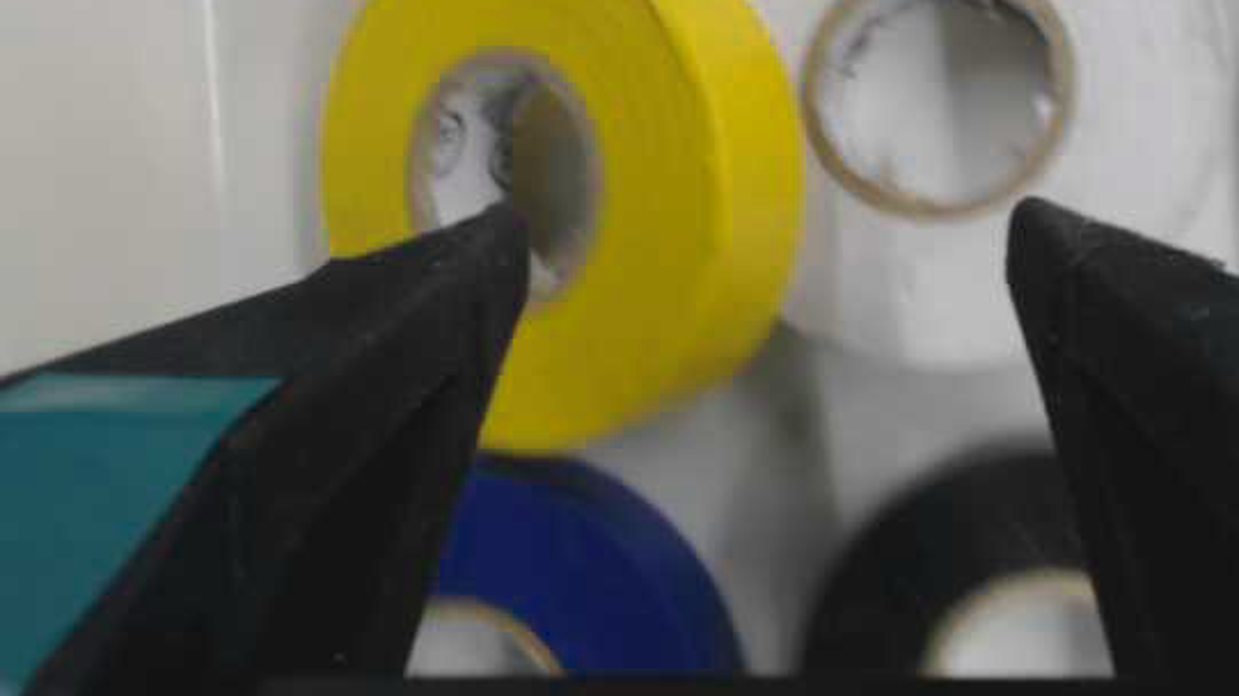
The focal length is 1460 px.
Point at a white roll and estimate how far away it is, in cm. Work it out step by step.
Location: (990, 10)
Edge pixels: (807, 118), (1225, 33)
Apparent size = sqrt((1225 - 807)^2 + (118 - 33)^2) = 427 px
Actual size: about 5.5 cm
Distance from the camera = focal length * actual size / apparent size = 1460 * 5.5 / 427 = 18.8 cm
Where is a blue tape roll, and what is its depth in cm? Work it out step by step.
Location: (557, 546)
Edge pixels: (555, 657), (645, 503)
Apparent size = sqrt((645 - 555)^2 + (657 - 503)^2) = 178 px
Actual size: about 2.5 cm
Distance from the camera = focal length * actual size / apparent size = 1460 * 2.5 / 178 = 20.5 cm
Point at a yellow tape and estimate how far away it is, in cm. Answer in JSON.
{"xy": [669, 65], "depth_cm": 17.9}
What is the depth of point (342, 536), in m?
0.13
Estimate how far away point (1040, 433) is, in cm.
20.4
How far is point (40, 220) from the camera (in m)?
0.22
